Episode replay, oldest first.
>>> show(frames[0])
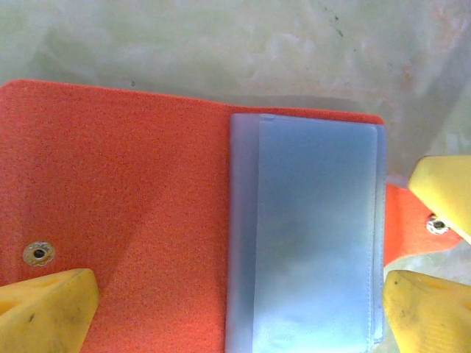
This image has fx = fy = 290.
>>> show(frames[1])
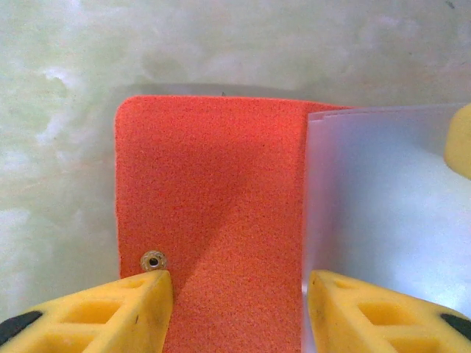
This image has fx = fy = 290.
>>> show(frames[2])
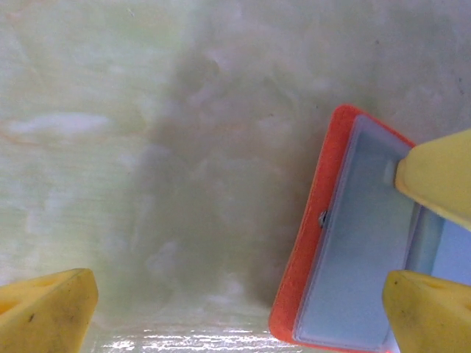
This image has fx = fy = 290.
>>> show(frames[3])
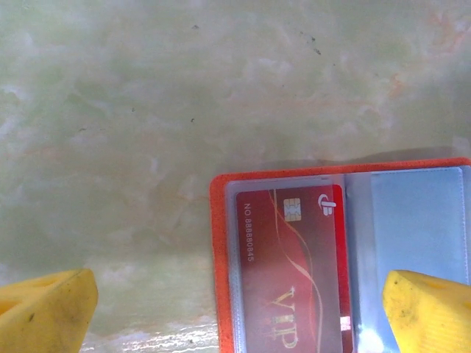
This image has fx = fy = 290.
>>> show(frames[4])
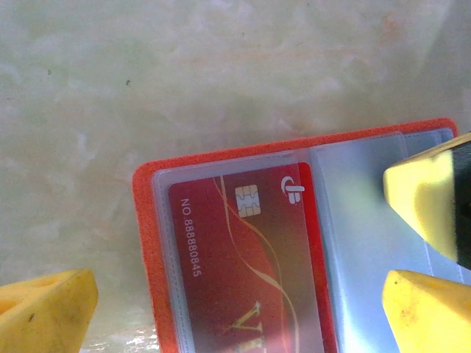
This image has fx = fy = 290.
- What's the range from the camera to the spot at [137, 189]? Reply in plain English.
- In camera coordinates, the spot at [137, 189] has a depth of 10.8 centimeters.
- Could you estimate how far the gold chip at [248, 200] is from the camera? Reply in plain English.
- As far as I can tell, the gold chip at [248, 200] is 11.3 centimeters from the camera.
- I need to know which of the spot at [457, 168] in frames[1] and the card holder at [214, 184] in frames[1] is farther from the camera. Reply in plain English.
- Looking at the spot at [457, 168] in frames[1] and the card holder at [214, 184] in frames[1], the one further back is the card holder at [214, 184] in frames[1].
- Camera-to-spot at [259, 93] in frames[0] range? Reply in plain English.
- Along the camera's viewing axis, the spot at [259, 93] in frames[0] is 12.2 centimeters out.
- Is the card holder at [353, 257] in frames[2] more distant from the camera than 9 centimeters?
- yes
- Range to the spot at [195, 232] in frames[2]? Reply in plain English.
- The picture puts the spot at [195, 232] in frames[2] at a depth of 11.7 centimeters.
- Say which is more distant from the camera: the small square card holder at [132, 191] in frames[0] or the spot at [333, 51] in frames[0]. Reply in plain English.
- Of the small square card holder at [132, 191] in frames[0] and the spot at [333, 51] in frames[0], the camera is farther from the spot at [333, 51] in frames[0].
